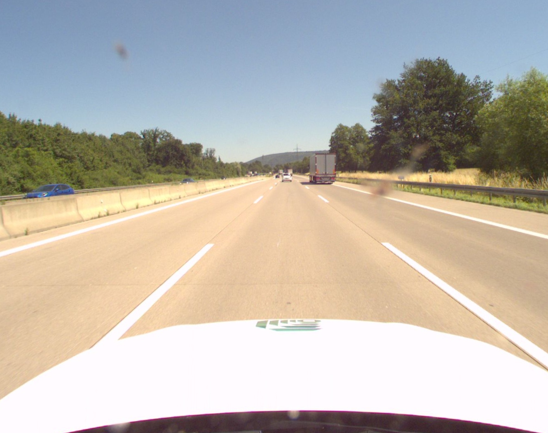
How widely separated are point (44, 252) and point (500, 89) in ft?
100.0

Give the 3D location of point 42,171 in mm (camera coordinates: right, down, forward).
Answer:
(-27820, -5539, 48623)

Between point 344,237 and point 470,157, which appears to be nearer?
point 344,237

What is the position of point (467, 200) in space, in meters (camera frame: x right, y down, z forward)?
(9.60, -0.82, 19.58)

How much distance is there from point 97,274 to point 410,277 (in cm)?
469

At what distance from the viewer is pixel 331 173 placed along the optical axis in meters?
49.3

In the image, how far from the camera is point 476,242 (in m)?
8.43

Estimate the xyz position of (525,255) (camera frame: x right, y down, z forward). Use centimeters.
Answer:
(442, 65, 704)

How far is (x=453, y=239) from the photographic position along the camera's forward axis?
8.85 m

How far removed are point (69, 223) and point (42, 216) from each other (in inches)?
43.2

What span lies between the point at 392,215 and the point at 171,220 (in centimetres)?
746

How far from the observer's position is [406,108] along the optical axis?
199 ft

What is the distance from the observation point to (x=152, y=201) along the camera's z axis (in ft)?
67.2

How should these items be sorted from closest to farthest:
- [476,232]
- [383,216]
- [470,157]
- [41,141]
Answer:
[476,232]
[383,216]
[470,157]
[41,141]

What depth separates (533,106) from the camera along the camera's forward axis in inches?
999

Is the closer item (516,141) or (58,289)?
(58,289)

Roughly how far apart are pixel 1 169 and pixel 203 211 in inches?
1543

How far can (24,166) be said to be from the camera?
153ft

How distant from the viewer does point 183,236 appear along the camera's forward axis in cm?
988

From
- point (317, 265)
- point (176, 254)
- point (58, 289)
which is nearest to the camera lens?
point (58, 289)

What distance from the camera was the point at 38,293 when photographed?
17.8 feet

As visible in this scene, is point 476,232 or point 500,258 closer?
point 500,258

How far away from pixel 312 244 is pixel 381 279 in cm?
274
